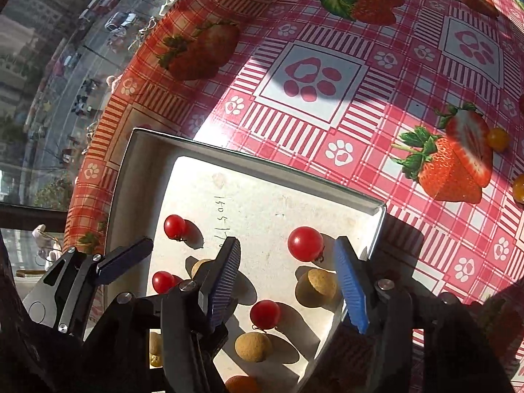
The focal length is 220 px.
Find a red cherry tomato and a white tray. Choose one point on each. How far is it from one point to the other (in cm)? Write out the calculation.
Red cherry tomato: at (304, 242), depth ≈ 13.1 cm
White tray: at (166, 176), depth ≈ 18.6 cm
Offset across the image ≈ 12.8 cm
Depth offset = 18.6 - 13.1 = 5.5 cm
Total distance = √(offset across the image² + depth offset²) = √(12.8² + 5.5²) = 13.9 cm
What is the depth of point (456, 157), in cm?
12.8
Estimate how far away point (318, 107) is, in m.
0.162
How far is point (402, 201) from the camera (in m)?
0.138
